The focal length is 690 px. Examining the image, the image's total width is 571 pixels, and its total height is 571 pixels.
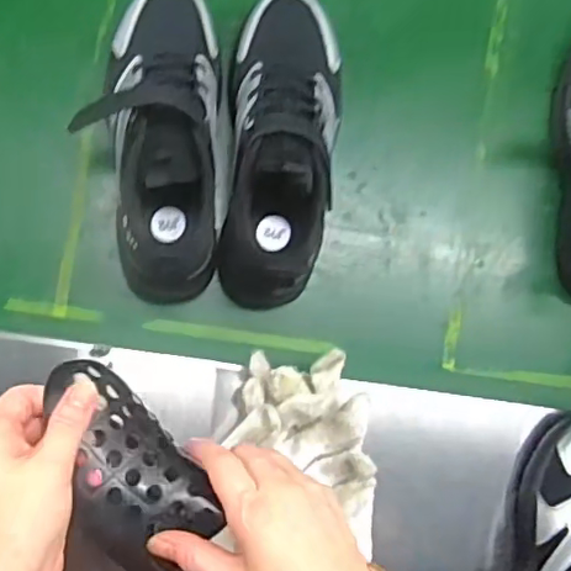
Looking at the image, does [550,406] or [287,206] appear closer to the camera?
[287,206]

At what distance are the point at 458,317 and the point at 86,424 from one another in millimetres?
351

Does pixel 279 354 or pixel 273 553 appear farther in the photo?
pixel 279 354

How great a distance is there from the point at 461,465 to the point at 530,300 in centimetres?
17.0

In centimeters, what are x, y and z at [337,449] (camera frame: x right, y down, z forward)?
(3.7, 12.3, 51.7)

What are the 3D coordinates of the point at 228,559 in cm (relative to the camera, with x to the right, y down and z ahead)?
(-3.2, 15.2, 37.4)

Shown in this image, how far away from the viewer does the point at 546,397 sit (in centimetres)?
62.0

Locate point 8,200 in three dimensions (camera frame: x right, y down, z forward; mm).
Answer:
(-235, -71, 566)

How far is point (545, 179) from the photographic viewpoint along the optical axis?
2.144 feet

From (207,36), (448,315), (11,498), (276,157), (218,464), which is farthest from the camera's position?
(448,315)

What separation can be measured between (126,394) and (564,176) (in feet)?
1.421

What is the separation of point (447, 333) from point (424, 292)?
40mm

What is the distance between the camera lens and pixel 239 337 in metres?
0.582

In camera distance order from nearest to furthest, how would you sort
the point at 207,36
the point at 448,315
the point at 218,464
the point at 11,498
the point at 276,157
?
the point at 11,498 → the point at 218,464 → the point at 276,157 → the point at 207,36 → the point at 448,315

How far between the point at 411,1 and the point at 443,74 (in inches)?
2.68

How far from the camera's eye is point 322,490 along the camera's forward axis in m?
0.393

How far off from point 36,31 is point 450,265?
40.5cm

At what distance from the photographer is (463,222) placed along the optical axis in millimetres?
631

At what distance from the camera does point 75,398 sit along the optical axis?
377 millimetres

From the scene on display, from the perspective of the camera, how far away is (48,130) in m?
0.571

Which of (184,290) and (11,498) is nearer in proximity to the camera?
(11,498)

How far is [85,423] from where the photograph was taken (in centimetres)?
37.5

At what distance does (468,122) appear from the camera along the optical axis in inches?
25.11
